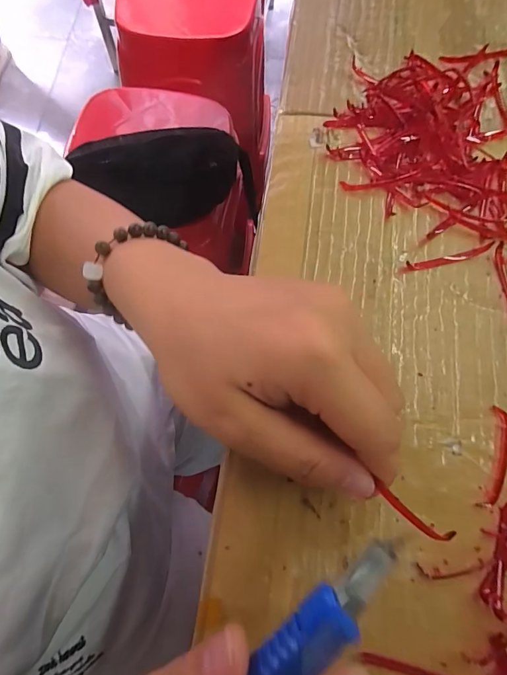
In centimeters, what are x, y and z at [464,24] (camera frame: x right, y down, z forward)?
(13.8, -20.6, 25.3)

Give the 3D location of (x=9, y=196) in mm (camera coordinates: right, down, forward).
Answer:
(-152, -88, 224)

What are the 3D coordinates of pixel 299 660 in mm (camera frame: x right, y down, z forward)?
(13, 92, 112)

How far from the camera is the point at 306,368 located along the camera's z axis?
0.399 ft

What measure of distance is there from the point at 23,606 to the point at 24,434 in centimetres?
9.2

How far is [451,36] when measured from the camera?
0.819 feet

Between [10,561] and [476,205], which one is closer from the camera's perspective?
[10,561]

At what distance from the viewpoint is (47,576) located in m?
0.22

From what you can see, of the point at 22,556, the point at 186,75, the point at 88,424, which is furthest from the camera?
the point at 186,75

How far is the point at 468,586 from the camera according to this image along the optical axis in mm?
169

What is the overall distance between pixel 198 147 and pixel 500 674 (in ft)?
1.90

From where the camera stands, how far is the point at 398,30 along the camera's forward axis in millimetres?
249

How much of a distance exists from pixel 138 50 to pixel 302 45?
26.40 inches

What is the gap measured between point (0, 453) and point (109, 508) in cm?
10.2

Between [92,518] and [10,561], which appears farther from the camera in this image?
[92,518]

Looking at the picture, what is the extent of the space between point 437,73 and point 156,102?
538 mm

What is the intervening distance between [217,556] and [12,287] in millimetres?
190

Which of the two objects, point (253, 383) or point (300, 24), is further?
point (300, 24)

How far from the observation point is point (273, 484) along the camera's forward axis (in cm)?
17.7

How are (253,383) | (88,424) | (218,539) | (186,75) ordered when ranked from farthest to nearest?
(186,75), (88,424), (218,539), (253,383)

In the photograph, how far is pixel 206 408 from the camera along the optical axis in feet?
0.45

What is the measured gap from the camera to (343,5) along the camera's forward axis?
0.833 feet

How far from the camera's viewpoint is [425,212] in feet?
0.70
